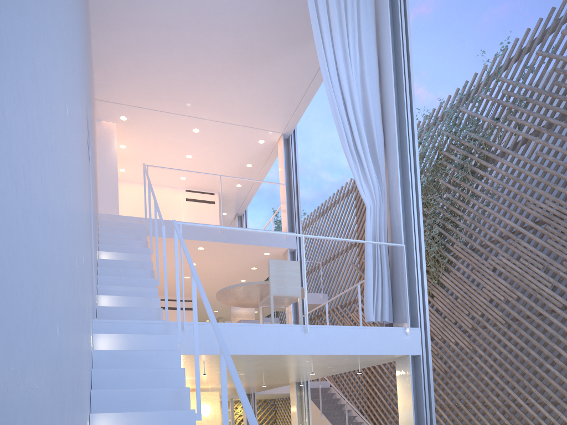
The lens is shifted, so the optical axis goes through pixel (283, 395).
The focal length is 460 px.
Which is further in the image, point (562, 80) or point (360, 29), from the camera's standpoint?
point (562, 80)

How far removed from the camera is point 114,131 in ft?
14.0

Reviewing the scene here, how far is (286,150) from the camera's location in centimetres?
465

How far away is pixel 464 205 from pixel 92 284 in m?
3.78

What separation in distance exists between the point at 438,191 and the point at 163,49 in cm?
300

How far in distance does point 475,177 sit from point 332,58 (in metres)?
2.33

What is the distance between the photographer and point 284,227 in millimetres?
4605

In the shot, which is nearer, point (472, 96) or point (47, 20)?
point (47, 20)

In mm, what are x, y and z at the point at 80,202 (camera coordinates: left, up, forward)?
(665, 634, 1494)

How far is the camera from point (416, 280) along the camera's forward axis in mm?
2763

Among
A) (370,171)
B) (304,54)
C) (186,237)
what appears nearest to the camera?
(370,171)

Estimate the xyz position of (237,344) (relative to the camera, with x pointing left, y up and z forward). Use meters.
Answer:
(0.24, 0.26, 2.35)

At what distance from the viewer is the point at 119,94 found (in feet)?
12.9

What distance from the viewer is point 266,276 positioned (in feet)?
17.7

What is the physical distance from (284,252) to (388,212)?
1895mm

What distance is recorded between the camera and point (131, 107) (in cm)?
409

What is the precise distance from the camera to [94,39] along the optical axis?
3.34 metres

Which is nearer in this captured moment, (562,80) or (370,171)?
(370,171)

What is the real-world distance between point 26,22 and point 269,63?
3811 millimetres

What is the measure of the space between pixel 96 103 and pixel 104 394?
359 cm

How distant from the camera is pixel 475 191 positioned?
14.5 feet

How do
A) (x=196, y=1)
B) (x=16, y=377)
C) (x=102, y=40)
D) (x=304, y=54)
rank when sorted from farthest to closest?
(x=304, y=54), (x=102, y=40), (x=196, y=1), (x=16, y=377)

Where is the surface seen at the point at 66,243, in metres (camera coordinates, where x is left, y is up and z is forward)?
(0.47, 0.33, 0.98)
